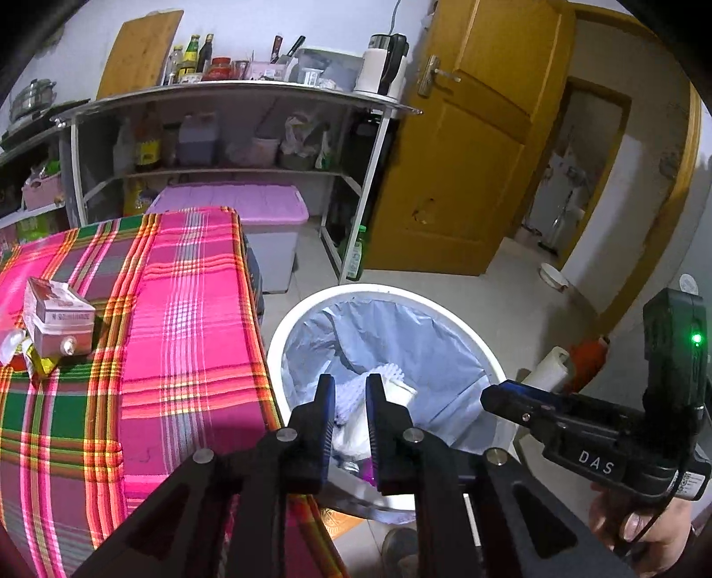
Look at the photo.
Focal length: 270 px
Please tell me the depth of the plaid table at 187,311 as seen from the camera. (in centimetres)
19.0 cm
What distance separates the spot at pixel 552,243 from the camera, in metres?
2.732 m
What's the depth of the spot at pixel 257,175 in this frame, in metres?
0.959 m
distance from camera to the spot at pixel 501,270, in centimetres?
168.9 cm
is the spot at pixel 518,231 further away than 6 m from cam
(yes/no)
no
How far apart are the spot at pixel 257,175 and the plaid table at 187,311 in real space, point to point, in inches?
38.4 in
